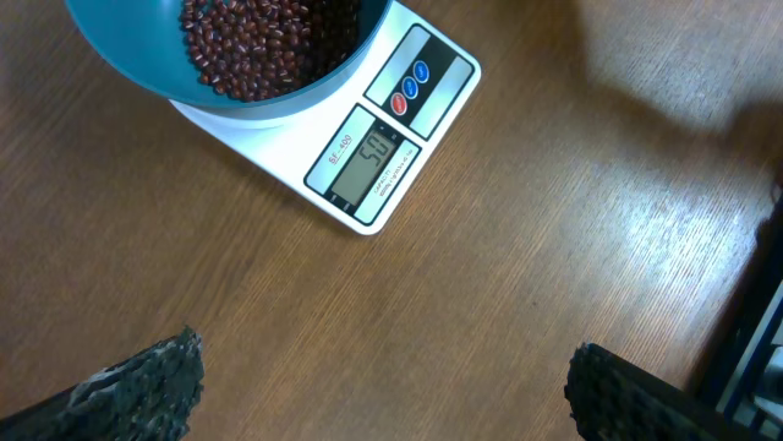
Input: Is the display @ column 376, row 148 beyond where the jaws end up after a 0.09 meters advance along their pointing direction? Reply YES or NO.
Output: YES
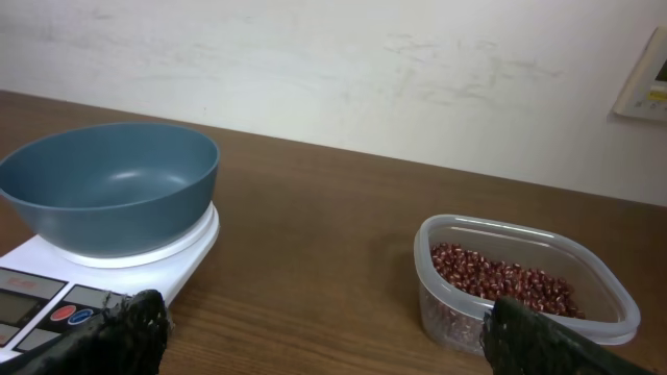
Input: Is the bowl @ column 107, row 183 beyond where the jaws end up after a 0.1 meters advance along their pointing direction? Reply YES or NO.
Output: YES
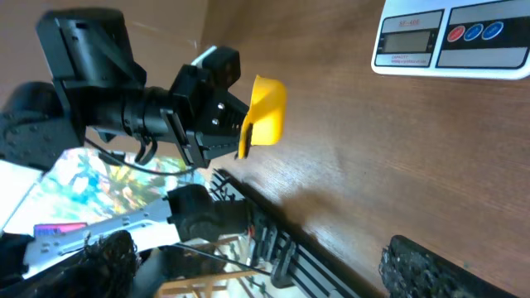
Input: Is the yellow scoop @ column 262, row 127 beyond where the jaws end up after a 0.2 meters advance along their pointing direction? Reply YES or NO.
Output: NO
